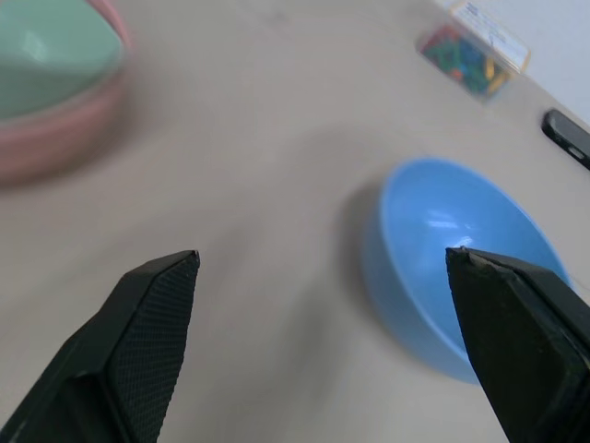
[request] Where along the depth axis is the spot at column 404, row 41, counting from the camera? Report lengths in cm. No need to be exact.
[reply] About 49 cm.
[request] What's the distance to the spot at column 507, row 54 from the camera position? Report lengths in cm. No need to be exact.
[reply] Somewhere near 44 cm.
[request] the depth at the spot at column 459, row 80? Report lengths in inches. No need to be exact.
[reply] Somewhere near 18 in.
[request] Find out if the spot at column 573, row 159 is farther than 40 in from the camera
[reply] nope
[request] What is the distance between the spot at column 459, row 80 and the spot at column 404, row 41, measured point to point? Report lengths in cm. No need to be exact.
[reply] 9 cm or so.
